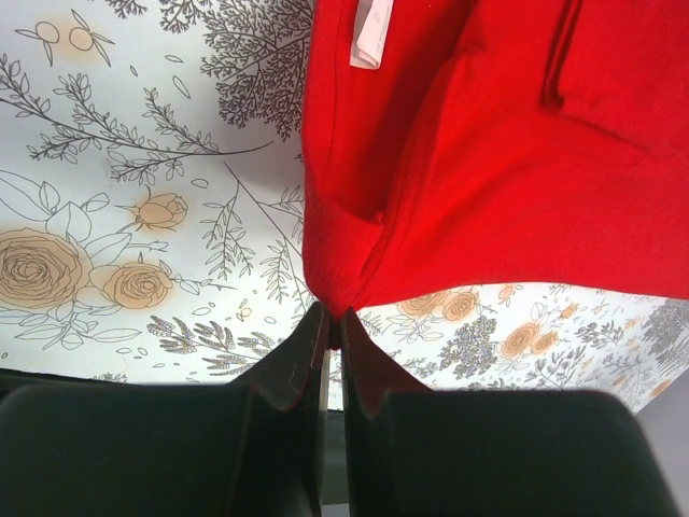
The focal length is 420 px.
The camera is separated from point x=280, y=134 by 18.0 centimeters.
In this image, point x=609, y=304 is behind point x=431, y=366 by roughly 7.1 centimeters.
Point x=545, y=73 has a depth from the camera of 20.8 centimeters.
